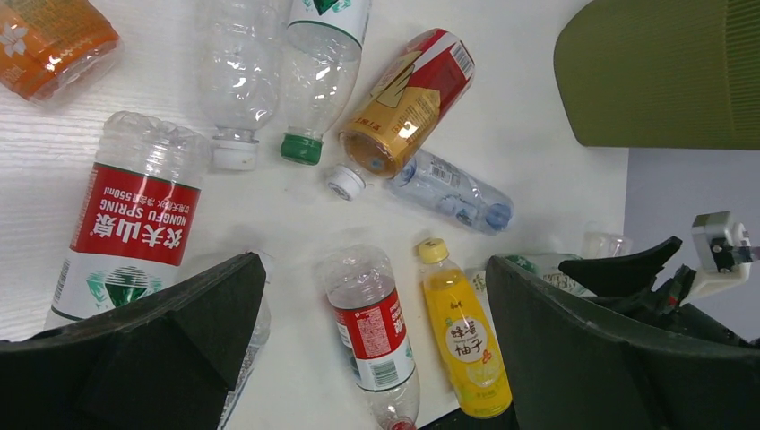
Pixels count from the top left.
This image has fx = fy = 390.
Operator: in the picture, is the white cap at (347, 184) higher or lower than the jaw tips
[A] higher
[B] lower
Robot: [A]
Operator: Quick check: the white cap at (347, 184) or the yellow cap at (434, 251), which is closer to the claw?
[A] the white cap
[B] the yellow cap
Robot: [A]
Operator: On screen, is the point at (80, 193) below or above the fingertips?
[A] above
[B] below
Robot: [A]
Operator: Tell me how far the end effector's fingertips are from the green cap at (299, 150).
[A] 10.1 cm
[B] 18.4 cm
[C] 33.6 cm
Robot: [B]
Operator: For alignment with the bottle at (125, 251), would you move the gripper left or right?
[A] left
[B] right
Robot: [A]
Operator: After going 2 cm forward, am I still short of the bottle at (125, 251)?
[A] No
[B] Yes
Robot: [B]
